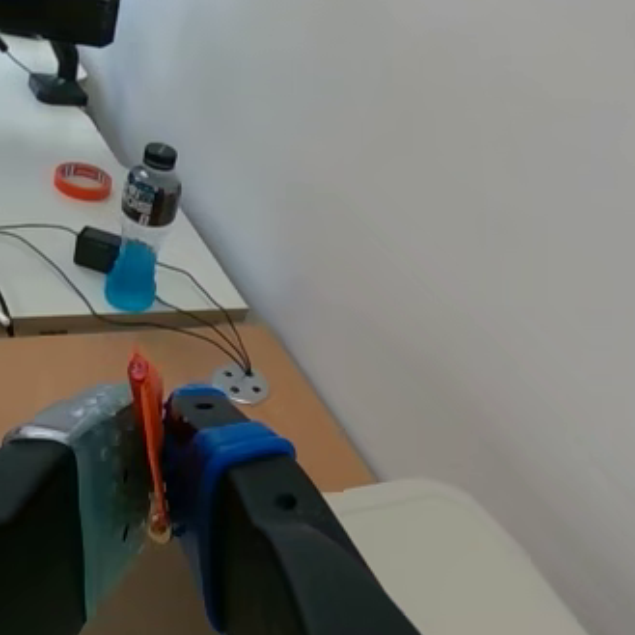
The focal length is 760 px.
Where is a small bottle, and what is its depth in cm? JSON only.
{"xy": [153, 188], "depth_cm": 89.3}
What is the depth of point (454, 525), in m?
0.564
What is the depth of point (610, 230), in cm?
61.8
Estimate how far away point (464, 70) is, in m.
0.732
